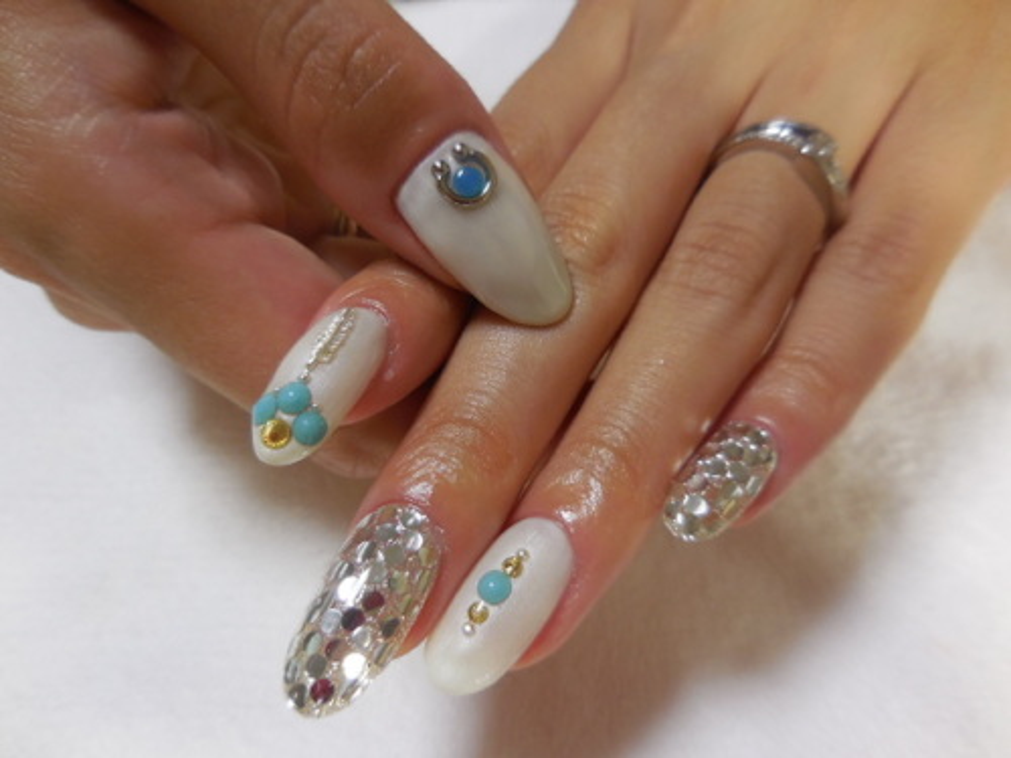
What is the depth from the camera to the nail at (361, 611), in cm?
8.0
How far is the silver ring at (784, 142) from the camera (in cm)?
10.2
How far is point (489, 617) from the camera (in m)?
0.08
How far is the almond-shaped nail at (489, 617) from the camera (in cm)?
8.2
